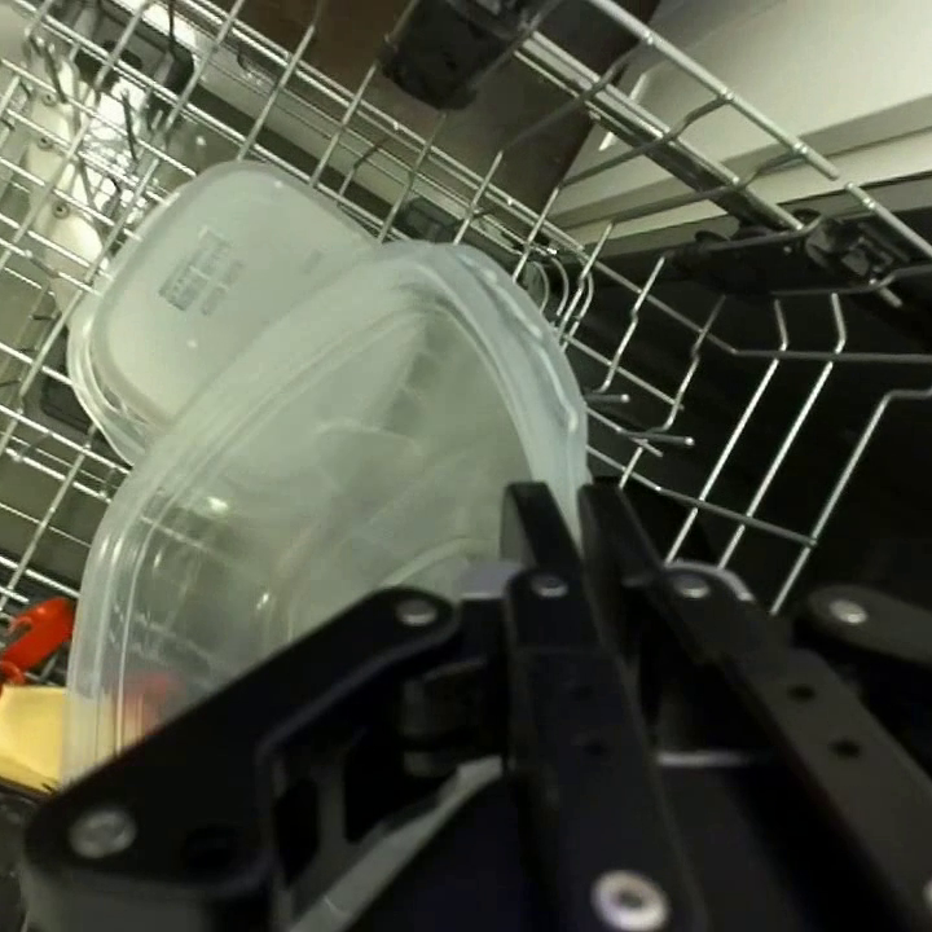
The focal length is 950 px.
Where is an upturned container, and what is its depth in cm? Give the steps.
Position in the image: (212, 273)
Opposite edges: (80, 394), (311, 186)
Span in pixels = √((311 - 80)² + (394 - 186)²) = 311 px
Physical span ≈ 15.0 cm
Depth = focal length × physical span / span in pixels = 950 × 15.0 / 311 = 45.8 cm
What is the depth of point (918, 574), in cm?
41.2
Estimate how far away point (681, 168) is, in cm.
50.2
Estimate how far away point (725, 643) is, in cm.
11.1
